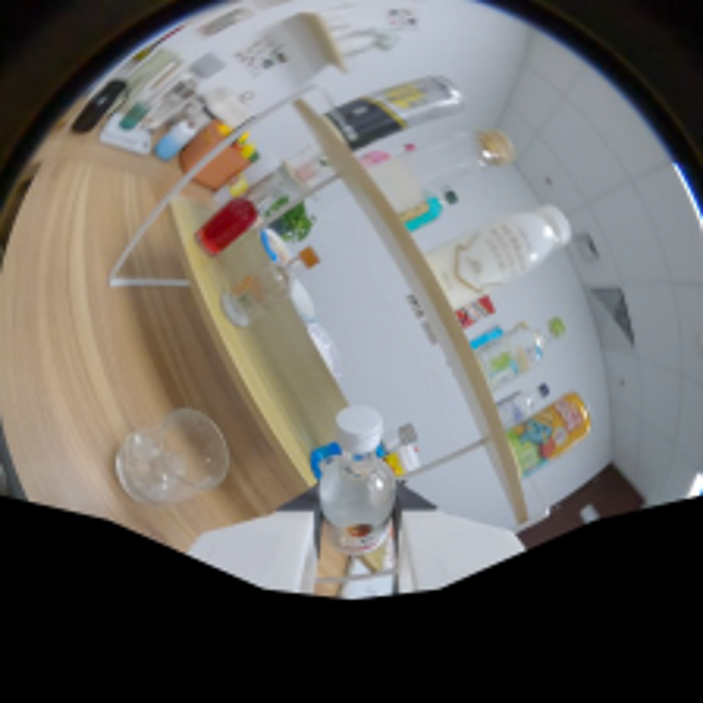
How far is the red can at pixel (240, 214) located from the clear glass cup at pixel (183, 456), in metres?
0.234
